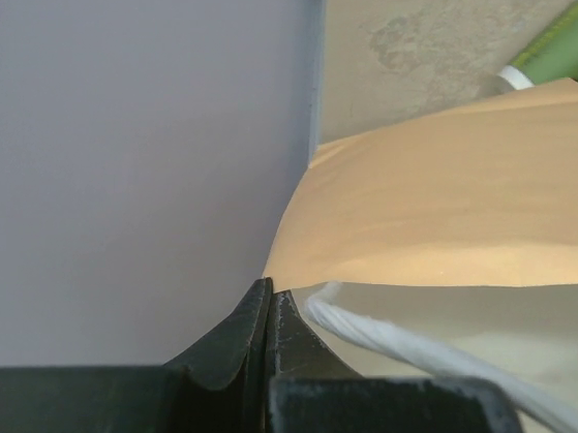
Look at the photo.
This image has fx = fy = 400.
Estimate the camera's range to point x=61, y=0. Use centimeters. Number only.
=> 25.6
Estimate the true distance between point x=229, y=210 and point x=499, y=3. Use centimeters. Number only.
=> 41.7
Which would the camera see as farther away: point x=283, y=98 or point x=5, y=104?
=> point x=283, y=98
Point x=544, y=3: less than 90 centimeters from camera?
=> Yes.
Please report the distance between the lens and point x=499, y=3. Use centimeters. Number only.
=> 49.0
